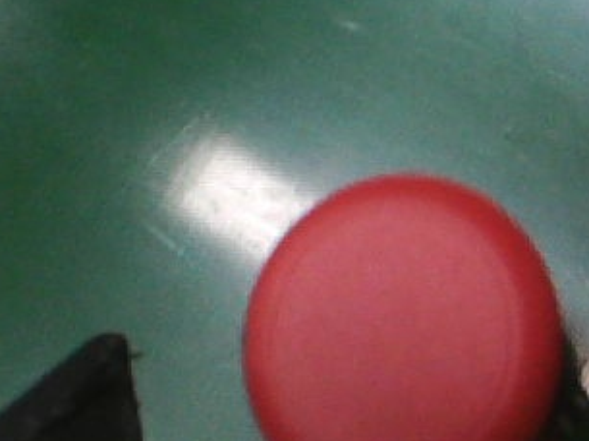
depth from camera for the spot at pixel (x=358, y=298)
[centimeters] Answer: About 10.7 centimeters.
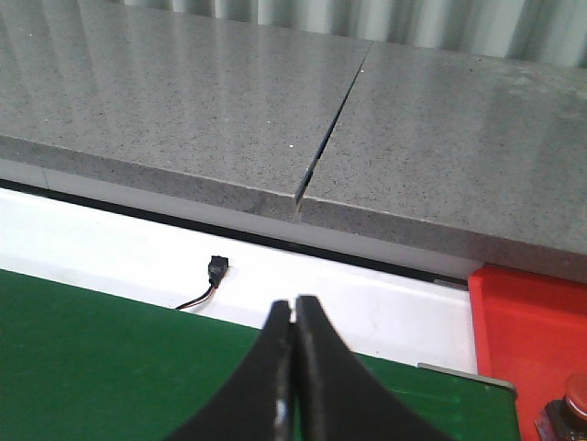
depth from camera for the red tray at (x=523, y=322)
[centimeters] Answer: About 50.8 centimeters.
